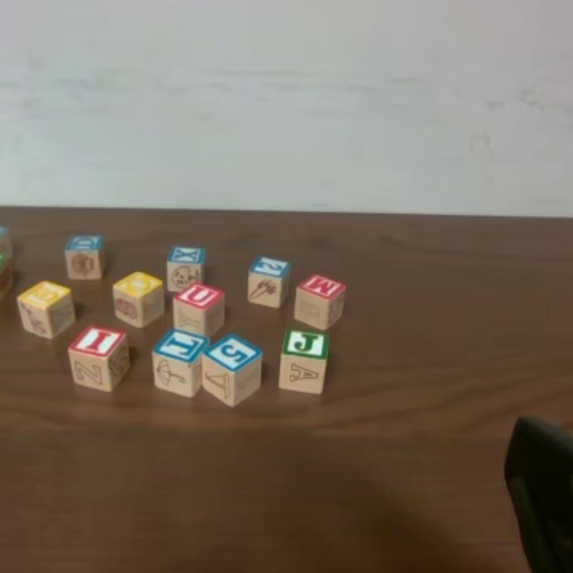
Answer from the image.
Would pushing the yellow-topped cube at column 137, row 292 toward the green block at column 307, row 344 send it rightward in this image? yes
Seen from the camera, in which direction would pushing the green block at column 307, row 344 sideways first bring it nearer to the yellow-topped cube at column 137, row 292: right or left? left
